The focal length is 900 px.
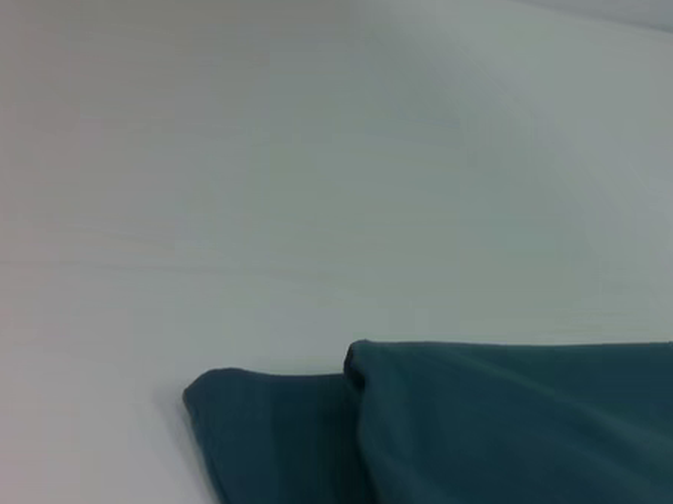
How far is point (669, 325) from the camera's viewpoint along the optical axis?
1.508 ft

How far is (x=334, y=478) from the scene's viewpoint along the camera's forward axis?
0.988 ft

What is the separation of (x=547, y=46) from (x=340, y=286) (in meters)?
0.594

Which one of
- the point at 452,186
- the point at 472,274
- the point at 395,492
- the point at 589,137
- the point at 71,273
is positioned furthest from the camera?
the point at 589,137

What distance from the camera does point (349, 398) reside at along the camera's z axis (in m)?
0.338

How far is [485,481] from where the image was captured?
31.5cm

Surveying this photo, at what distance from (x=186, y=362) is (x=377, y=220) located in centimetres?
17.2

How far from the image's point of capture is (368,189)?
50.6 centimetres

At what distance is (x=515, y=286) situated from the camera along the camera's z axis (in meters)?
0.452

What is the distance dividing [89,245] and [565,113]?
1.536 ft

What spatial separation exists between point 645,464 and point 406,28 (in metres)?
0.561

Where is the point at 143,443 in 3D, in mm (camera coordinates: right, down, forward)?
(-63, 62, 292)

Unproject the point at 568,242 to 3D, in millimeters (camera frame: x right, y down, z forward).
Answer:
(133, -5, 517)

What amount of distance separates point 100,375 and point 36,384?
21 mm

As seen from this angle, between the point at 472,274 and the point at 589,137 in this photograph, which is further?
the point at 589,137

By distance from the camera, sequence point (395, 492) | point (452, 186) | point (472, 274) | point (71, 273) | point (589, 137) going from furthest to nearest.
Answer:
point (589, 137), point (452, 186), point (472, 274), point (71, 273), point (395, 492)

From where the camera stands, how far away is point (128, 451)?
28.8 cm

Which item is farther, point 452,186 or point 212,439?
point 452,186

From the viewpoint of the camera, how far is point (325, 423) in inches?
12.70

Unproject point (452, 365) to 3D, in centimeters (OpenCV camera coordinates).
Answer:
(4.9, 4.8, 37.6)

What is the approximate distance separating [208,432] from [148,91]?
29.3 centimetres

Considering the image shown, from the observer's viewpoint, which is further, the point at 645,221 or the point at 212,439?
the point at 645,221

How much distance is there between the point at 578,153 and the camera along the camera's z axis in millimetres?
659
